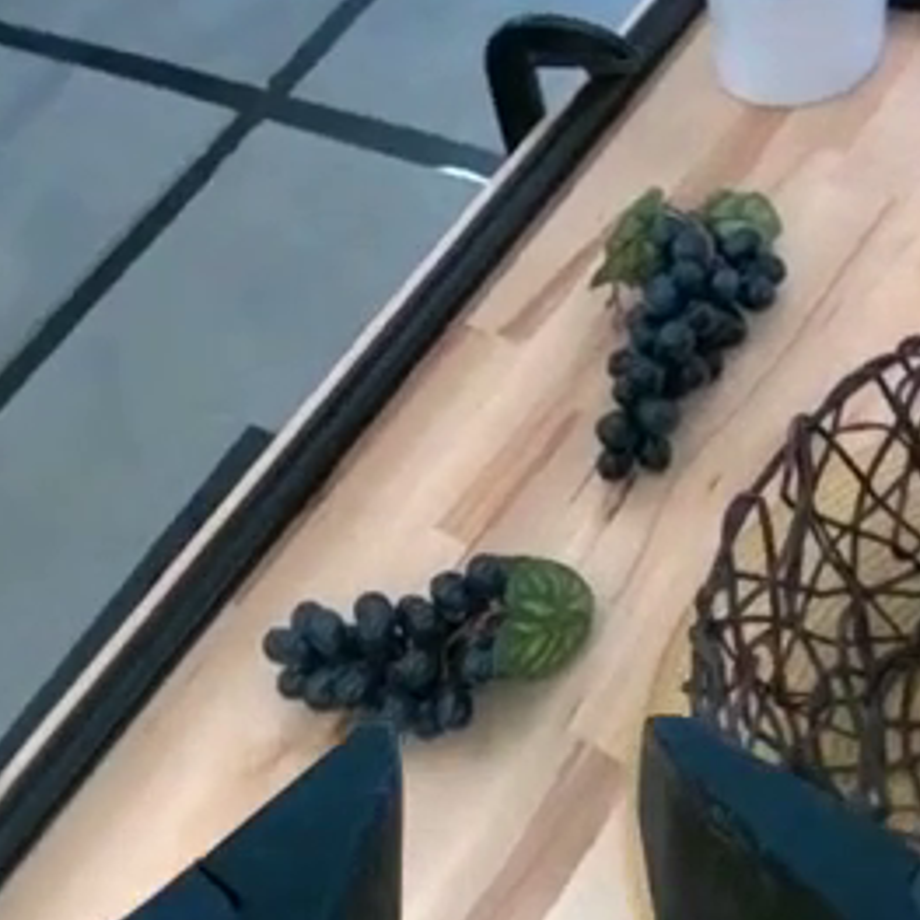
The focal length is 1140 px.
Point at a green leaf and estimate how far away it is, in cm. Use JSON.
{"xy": [547, 596], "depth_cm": 48.1}
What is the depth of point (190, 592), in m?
0.581
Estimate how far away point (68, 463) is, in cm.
193.1
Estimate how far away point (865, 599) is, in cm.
45.2
